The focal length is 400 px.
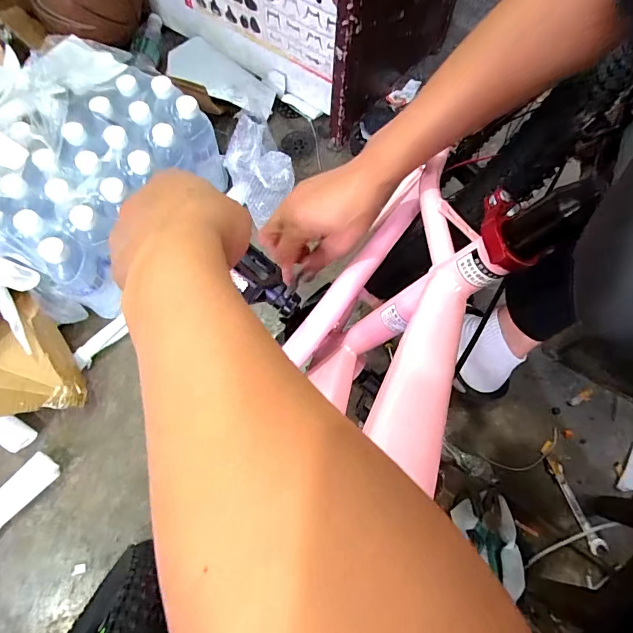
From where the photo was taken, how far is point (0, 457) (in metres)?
0.66

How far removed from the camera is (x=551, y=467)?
66.2 centimetres

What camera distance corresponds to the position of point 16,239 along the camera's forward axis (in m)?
0.57

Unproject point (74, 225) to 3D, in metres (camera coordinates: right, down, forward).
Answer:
(-0.345, -0.130, 0.577)

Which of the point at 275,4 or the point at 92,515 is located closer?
the point at 92,515

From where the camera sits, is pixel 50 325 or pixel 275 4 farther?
pixel 275 4

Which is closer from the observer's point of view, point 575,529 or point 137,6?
point 575,529

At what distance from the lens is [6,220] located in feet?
1.91

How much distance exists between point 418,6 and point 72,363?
0.98 metres

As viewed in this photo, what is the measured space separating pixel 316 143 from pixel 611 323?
2.839ft

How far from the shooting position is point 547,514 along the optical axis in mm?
642

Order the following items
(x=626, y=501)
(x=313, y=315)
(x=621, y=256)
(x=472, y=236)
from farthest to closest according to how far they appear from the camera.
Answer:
(x=626, y=501), (x=313, y=315), (x=472, y=236), (x=621, y=256)

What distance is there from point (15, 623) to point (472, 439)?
73.9 centimetres

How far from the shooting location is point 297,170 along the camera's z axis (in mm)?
882

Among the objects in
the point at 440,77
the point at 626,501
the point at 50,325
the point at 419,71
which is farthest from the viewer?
the point at 419,71

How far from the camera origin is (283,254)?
16.13 inches

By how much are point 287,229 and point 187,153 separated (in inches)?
15.96

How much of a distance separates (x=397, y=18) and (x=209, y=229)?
88.6cm

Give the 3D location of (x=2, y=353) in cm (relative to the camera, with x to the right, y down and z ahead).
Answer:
(-52.9, 6.3, 68.0)

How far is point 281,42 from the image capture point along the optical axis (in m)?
0.82

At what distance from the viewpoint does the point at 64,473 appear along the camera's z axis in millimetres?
657

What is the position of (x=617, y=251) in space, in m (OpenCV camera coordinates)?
(0.106, -0.023, 0.143)

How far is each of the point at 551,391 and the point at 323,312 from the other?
53.7 centimetres
